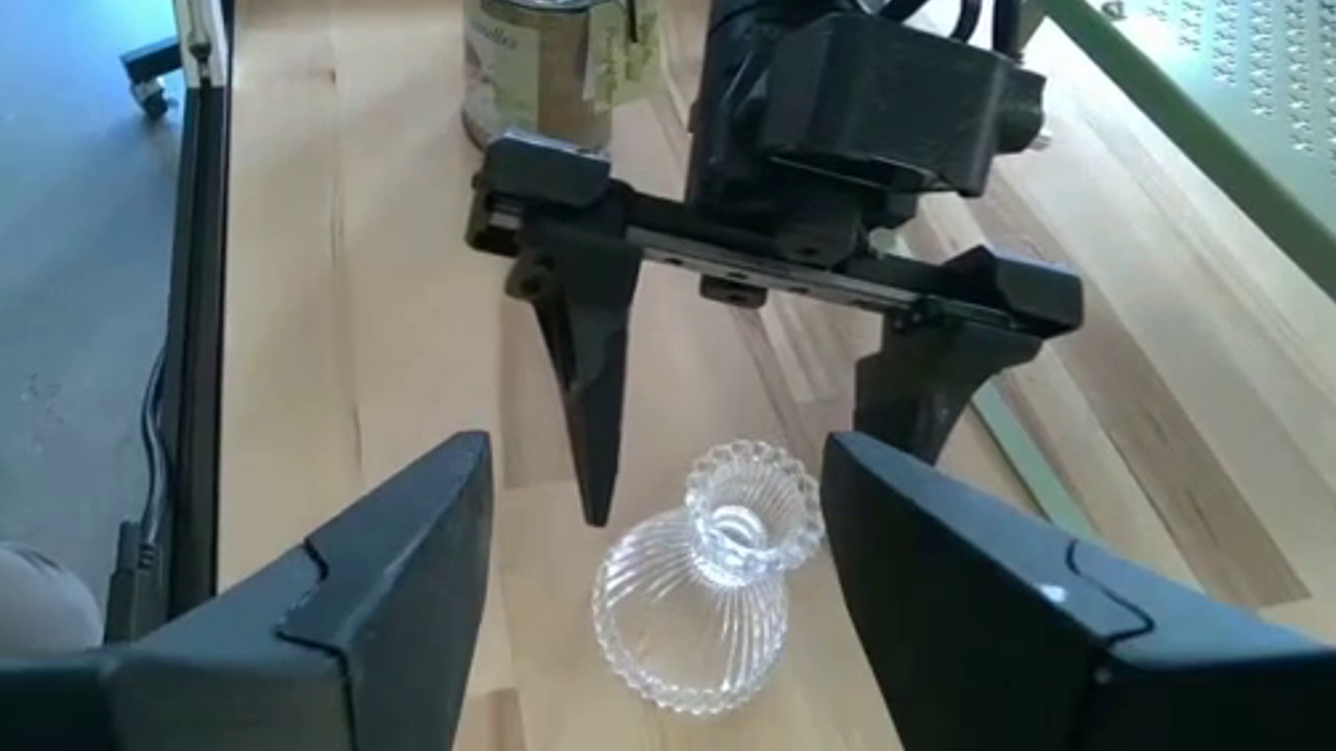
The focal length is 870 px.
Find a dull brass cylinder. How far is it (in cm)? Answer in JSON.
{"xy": [546, 33], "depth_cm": 36.8}
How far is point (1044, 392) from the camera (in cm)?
38.0
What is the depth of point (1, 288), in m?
1.32
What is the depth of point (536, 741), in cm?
27.7
